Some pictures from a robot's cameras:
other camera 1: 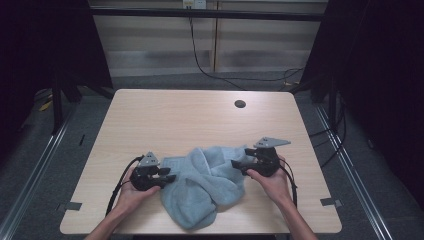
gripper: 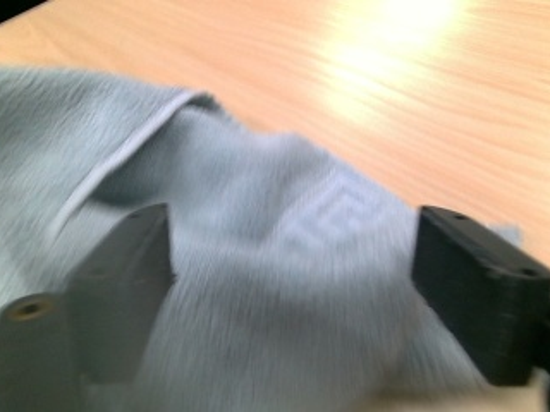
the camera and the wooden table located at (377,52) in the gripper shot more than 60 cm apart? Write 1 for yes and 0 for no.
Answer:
0
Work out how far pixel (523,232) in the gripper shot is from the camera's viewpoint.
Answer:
~18.3 cm
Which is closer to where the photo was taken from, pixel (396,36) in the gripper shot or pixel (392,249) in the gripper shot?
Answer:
pixel (392,249) in the gripper shot
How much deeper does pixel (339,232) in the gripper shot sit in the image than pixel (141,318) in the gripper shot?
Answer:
~10.6 cm
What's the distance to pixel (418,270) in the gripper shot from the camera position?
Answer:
~10.0 cm
